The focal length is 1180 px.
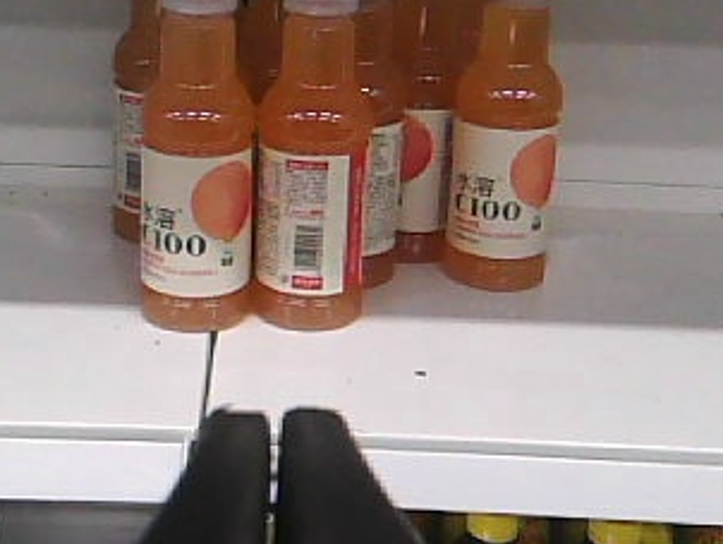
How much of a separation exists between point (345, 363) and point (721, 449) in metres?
0.19

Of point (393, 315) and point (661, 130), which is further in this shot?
point (661, 130)

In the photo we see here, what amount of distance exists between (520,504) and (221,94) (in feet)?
0.83

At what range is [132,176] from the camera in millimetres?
747

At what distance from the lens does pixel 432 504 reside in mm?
572

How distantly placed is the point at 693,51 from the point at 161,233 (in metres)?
0.42

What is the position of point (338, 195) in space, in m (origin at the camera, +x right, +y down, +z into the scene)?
(-0.012, -0.041, 0.636)

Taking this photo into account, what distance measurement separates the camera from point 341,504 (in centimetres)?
9.7

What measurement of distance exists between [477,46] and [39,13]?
317 mm

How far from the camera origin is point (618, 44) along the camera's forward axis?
0.85m

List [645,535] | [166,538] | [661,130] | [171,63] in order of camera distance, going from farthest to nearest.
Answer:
[661,130] > [645,535] > [171,63] > [166,538]

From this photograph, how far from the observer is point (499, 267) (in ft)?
2.39

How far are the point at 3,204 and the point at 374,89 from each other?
0.30 m

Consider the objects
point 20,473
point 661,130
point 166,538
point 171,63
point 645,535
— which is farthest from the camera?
point 661,130

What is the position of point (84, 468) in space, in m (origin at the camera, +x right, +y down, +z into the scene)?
(-0.129, 0.092, 0.556)

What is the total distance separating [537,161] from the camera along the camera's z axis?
0.70 meters

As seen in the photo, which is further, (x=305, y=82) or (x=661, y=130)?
(x=661, y=130)

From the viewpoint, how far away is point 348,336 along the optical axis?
0.67 meters

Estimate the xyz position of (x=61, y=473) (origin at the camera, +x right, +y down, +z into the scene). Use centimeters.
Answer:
(-14.1, 9.4, 55.6)

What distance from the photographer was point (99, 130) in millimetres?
843

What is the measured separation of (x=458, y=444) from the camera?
571 millimetres

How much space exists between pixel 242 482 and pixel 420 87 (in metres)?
0.64

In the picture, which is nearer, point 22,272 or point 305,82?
point 305,82
